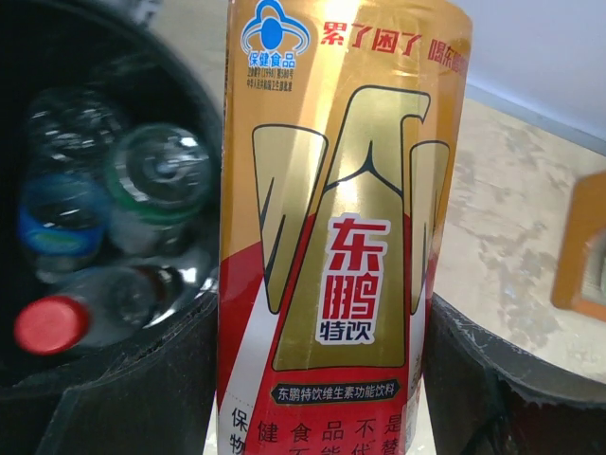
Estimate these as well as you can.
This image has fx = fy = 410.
Out of the spot at x=105, y=399 and the spot at x=161, y=105, which is closer in?
Options: the spot at x=161, y=105 | the spot at x=105, y=399
the spot at x=105, y=399
Out of the spot at x=157, y=373 and the spot at x=456, y=173, which is closer in?
Options: the spot at x=157, y=373 | the spot at x=456, y=173
the spot at x=157, y=373
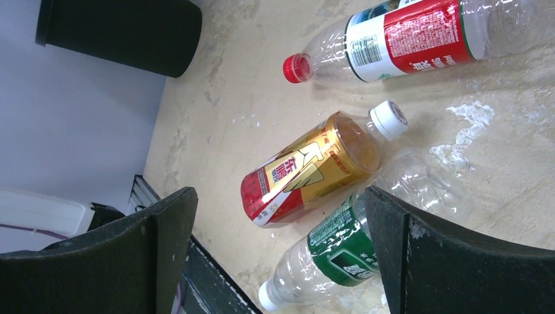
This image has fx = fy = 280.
Out of the spot at x=264, y=16 and the spot at x=91, y=120, which is closer in?
Options: the spot at x=91, y=120 | the spot at x=264, y=16
the spot at x=264, y=16
Out of the spot at x=141, y=25 and the spot at x=138, y=188, which is closer in?
Options: the spot at x=141, y=25 | the spot at x=138, y=188
the spot at x=141, y=25
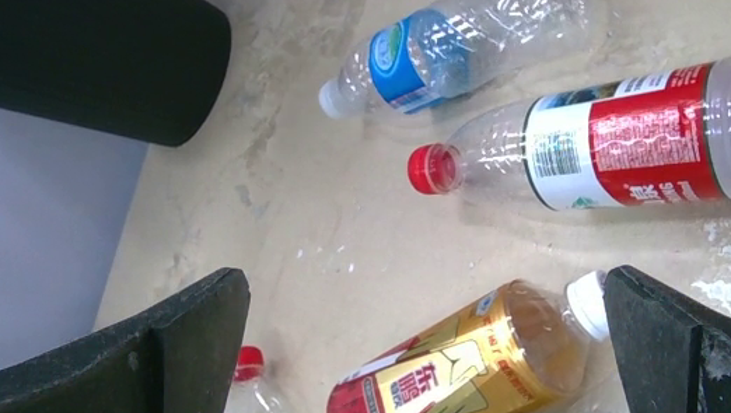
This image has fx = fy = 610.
Out of the spot at x=419, y=322 and the spot at x=72, y=35, which is closer in?
Options: the spot at x=72, y=35 | the spot at x=419, y=322
the spot at x=419, y=322
Out of the spot at x=349, y=329 and the spot at x=83, y=361, which is closer in?
Options: the spot at x=349, y=329 | the spot at x=83, y=361
the spot at x=83, y=361
